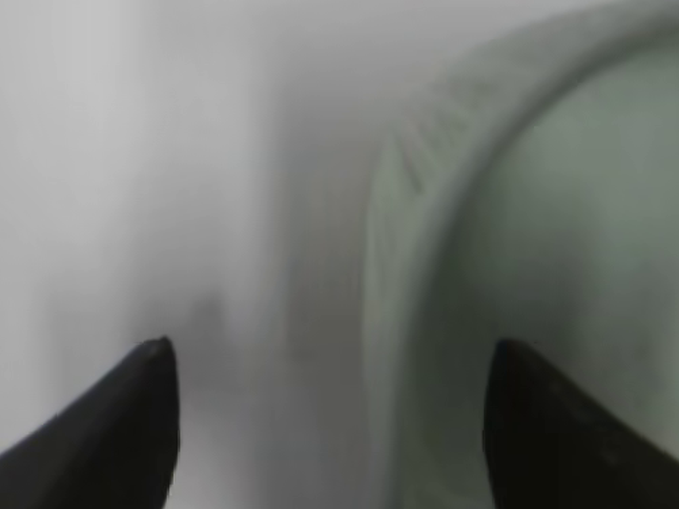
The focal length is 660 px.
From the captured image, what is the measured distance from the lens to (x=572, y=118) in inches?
5.96

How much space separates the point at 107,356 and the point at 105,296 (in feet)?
0.051

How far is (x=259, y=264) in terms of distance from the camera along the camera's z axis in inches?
6.13

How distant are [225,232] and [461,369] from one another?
0.067m

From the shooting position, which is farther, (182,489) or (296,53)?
(182,489)

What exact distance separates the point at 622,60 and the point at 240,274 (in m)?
0.099

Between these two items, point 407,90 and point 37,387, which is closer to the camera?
point 407,90

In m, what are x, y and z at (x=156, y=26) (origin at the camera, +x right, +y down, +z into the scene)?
(-0.039, -0.049, 0.140)

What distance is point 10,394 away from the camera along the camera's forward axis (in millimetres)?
165

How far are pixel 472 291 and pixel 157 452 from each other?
3.32 inches

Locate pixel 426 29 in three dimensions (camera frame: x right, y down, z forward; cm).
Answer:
(1.9, -4.8, 14.0)

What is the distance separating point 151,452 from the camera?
10.4 cm

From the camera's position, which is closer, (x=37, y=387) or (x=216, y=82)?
(x=216, y=82)

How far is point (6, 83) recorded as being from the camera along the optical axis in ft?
0.468

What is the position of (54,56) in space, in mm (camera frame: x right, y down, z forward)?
(-62, -43, 141)

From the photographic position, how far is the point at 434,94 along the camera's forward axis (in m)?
0.150

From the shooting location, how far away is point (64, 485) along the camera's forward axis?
75 millimetres

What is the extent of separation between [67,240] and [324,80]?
70 millimetres

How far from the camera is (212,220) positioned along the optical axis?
0.500 feet

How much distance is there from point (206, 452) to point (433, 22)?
0.384 feet

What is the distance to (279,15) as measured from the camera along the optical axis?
13.9cm
